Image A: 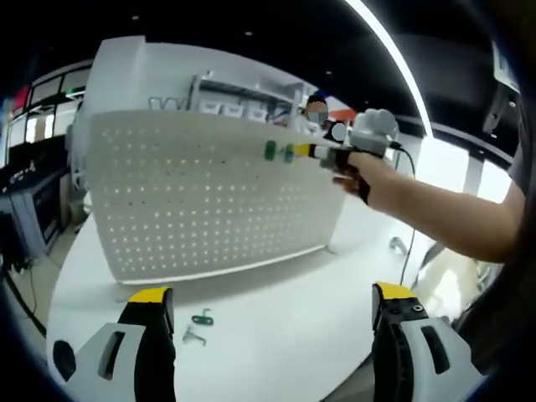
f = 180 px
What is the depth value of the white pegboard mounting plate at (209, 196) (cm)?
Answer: ~33.9cm
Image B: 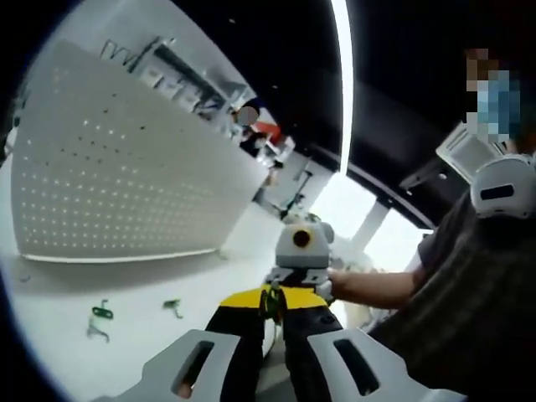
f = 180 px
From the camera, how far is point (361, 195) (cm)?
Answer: ~521.3cm
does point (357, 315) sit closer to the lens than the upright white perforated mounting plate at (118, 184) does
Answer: No
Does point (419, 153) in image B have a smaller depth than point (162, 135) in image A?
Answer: No
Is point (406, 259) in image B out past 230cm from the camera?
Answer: Yes
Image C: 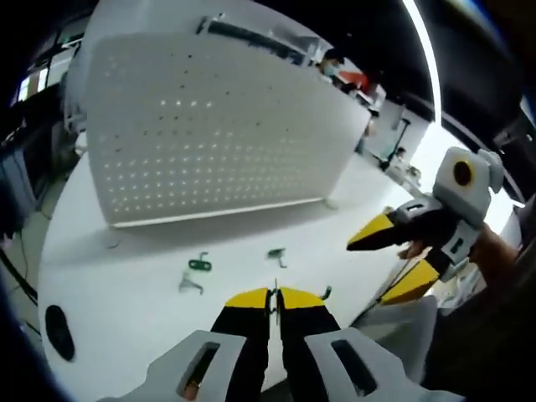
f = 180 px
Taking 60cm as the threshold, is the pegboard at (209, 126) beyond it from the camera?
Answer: No
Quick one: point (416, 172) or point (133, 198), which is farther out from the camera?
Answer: Point (416, 172)
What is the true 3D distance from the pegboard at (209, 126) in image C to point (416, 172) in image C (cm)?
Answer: ~414.2cm
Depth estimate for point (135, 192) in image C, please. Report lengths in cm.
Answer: ~27.0cm
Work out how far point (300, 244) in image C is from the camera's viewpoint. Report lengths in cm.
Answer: ~44.0cm
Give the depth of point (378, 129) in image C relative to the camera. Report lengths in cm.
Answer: ~415.8cm
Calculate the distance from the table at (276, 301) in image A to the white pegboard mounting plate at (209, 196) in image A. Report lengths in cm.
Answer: ~27.9cm
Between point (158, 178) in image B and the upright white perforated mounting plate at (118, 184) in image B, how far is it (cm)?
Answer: ~8.9cm
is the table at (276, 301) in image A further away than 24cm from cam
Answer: Yes
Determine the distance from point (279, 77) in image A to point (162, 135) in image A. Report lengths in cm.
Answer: ~327.2cm
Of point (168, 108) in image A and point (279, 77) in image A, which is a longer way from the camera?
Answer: Point (279, 77) in image A
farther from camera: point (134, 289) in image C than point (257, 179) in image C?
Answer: No
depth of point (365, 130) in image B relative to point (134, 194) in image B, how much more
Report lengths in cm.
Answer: ~262.3cm
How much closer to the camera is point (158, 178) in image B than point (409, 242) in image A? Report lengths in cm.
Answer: 49.4cm
